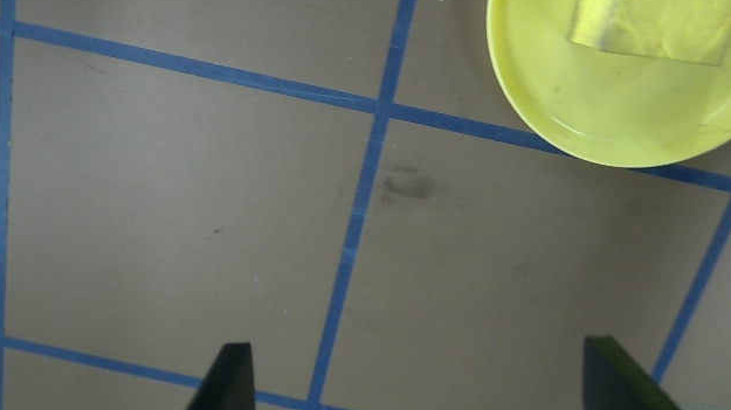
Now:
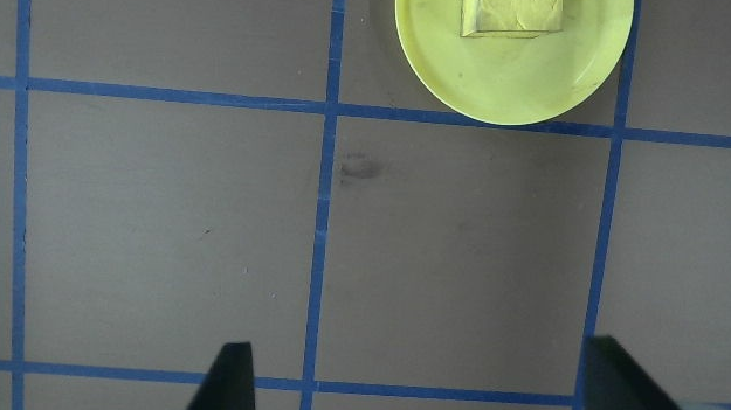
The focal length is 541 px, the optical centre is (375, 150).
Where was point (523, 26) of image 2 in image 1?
[668, 53]
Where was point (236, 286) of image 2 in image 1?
[245, 295]
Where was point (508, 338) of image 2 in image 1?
[550, 395]
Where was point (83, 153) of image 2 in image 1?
[77, 121]
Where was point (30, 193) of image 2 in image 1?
[14, 158]
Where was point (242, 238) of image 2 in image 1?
[257, 244]
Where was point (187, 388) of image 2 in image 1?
[181, 389]
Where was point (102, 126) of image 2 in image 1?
[100, 92]
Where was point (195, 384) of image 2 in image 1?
[190, 387]
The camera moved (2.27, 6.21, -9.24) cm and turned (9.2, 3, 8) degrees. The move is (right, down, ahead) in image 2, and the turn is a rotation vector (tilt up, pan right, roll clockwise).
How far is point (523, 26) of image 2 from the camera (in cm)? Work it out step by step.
Same point in image 1: (668, 53)
Lens distortion: small
Corrected for the turn = (668, 53) rotated by (-9.2, -3, -8) degrees = (617, 106)
Disparity in x = 617 − 523 = 94 px
Pixels from centre = 617 − 375 = 242 px
Depth = (focal length × move right − pixels from centre × move ahead) ÷ disparity = (541 × 2.27 − 242 × (-9.24)) ÷ 94 = (1228.07 − (-2236.08)) ÷ 94 = 3464.15 ÷ 94 = 36.9 cm
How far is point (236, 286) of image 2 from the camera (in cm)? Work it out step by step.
Same point in image 1: (245, 295)
Lens distortion: small
Corrected for the turn = (245, 295) rotated by (-9.2, -3, -8) degrees = (235, 416)
Disparity in y = 416 − 286 = 130 px
Pixels from centre = 416 − 150 = 266 px
Depth = (focal length × move down − pixels from centre × move ahead) ÷ disparity = (541 × 6.21 − 266 × (-9.24)) ÷ 130 = (3359.61 − (-2457.84)) ÷ 130 = 5817.45 ÷ 130 = 44.7 cm
